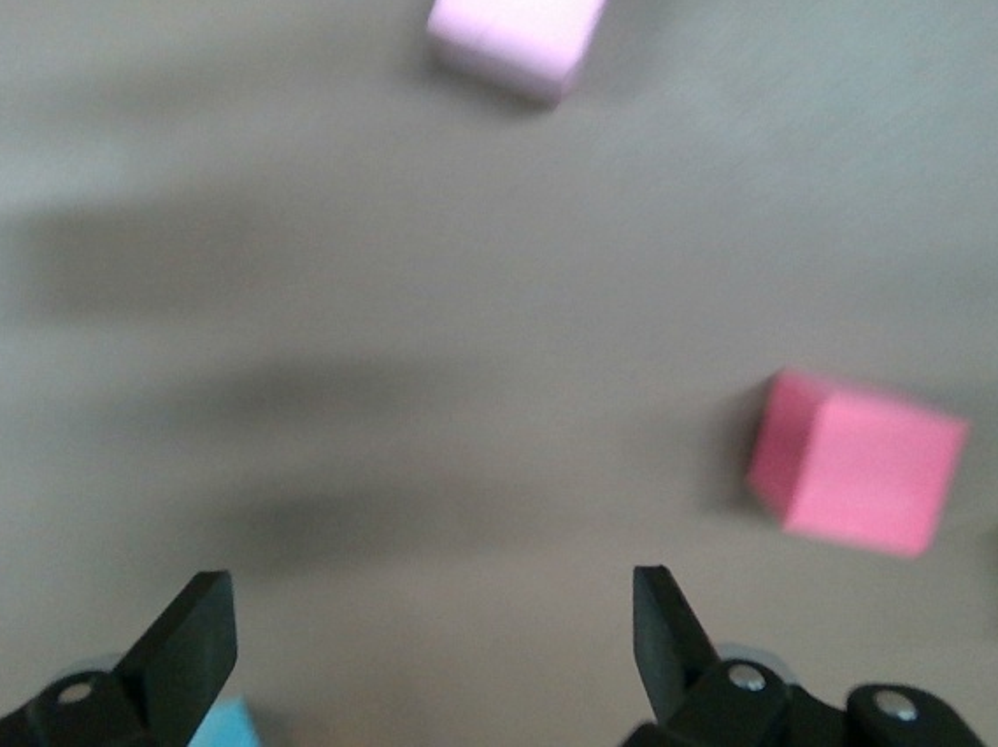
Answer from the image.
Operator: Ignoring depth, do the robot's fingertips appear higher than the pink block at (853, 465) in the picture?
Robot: No.
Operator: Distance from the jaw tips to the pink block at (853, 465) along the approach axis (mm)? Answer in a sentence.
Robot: For the fingertips to be even with the pink block at (853, 465), the arm must advance 123 mm.
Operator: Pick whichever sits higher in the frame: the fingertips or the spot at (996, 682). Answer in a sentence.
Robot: In the frame, the fingertips appear higher than the spot at (996, 682).
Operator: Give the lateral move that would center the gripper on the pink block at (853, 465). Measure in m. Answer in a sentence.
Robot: To be in line with the pink block at (853, 465), the fingertips should slide 0.172 m right.
